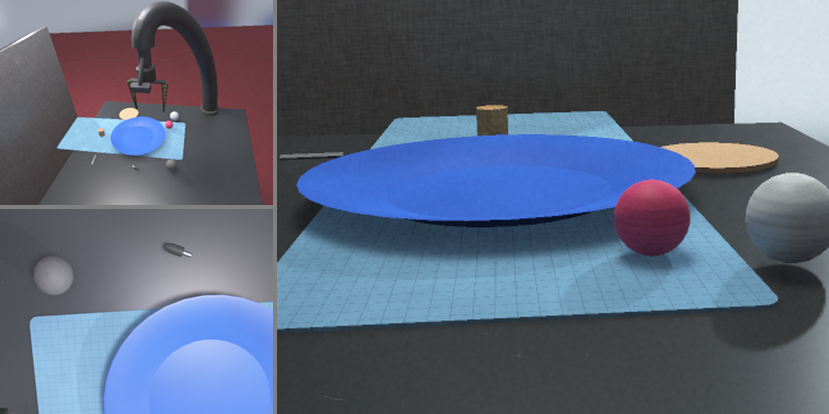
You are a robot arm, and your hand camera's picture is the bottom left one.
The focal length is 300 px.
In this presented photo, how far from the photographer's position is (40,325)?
0.350 meters

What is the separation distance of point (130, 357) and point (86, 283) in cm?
10.0

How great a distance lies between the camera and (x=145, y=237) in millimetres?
343

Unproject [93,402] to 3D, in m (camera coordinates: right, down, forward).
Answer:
(-0.052, 0.111, 0.363)

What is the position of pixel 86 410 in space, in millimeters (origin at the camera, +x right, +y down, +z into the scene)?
(-62, 122, 364)

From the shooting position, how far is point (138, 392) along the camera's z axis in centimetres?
35.4

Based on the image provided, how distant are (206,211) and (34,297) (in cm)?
22.4

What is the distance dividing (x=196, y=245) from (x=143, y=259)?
0.207 ft

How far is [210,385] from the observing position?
0.359 meters

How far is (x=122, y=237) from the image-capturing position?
343mm

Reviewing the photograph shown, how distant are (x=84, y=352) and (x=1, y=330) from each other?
0.104m

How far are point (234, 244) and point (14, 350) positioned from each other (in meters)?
0.289

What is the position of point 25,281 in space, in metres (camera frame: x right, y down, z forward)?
(-0.131, -0.035, 0.346)

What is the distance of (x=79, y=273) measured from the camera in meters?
0.346

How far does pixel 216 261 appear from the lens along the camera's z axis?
0.349m

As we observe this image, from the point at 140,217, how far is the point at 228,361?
19.9 cm

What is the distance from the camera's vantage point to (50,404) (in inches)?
14.24

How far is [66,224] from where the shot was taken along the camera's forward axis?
0.340 metres
